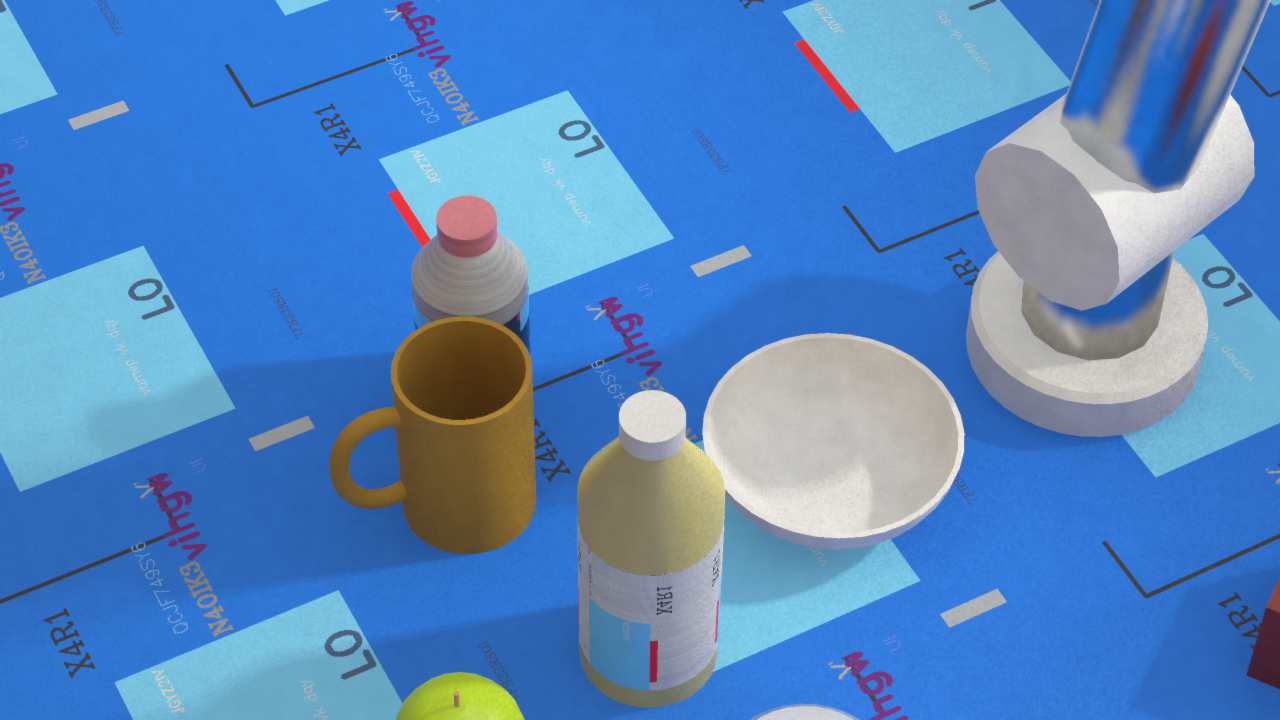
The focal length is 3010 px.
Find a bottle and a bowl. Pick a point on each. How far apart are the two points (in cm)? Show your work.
Bottle: at (650, 558), depth ~ 136.6 cm
Bowl: at (833, 440), depth ~ 156.2 cm
Difference in the image plane ~ 10.7 cm
Depth difference = 156.2 - 136.6 = 19.6 cm
Total distance = sqrt(difference in the image plane**2 + depth difference**2) = sqrt(10.7**2 + 19.6**2) = 22.3 cm
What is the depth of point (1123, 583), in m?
1.509
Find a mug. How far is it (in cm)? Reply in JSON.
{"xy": [454, 461], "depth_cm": 146.0}
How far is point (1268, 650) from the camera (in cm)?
145.2
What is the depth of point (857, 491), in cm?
154.0
